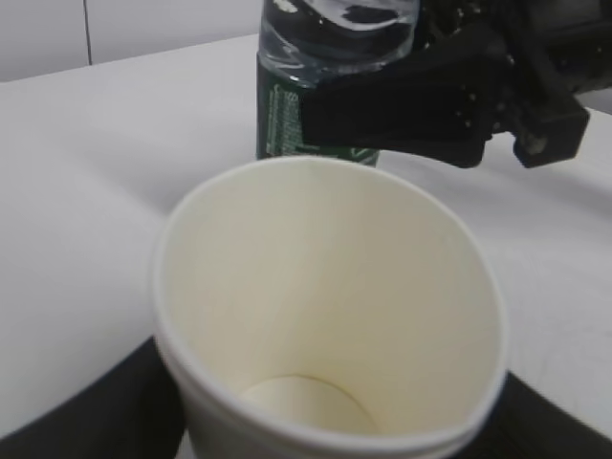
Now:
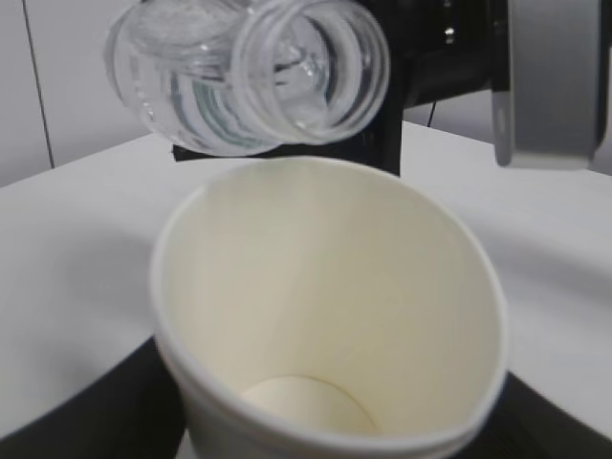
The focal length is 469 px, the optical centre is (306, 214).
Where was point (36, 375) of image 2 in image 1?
[81, 224]
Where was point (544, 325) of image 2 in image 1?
[584, 241]
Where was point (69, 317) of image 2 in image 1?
[111, 183]
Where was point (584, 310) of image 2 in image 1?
out of view
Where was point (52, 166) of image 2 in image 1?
[89, 62]
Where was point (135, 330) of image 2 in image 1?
[176, 200]
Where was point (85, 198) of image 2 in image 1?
[123, 91]
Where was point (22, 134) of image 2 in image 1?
[62, 23]
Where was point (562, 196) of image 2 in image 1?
[603, 140]
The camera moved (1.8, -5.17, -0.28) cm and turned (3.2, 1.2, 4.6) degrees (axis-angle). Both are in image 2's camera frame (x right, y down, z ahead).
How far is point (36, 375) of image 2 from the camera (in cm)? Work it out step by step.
In image 1: (81, 224)
Lens distortion: small
With the camera's turn undone = (81, 224) rotated by (-3.2, -1.2, -4.6) degrees = (71, 269)
Parallax in y = 269 - 375 = -106 px
Pixels from centre = 269 - 214 = 55 px
Depth = (focal length * move down - pixels from centre * move ahead) / parallax = (469 * (-5.17) - 55 * (-0.28)) / (-106) = (-2424.73 - (-15.4)) / (-106) = -2409.33 / (-106) = 22.7 cm
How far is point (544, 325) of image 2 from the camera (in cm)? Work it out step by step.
In image 1: (584, 241)
Lens distortion: small
With the camera's turn undone = (584, 241) rotated by (-3.2, -1.2, -4.6) degrees = (574, 245)
Parallax in y = 245 - 325 = -80 px
Pixels from centre = 245 - 214 = 31 px
Depth = (focal length * move down - pixels from centre * move ahead) / parallax = (469 * (-5.17) - 31 * (-0.28)) / (-80) = (-2424.73 - (-8.68)) / (-80) = -2416.05 / (-80) = 30.2 cm
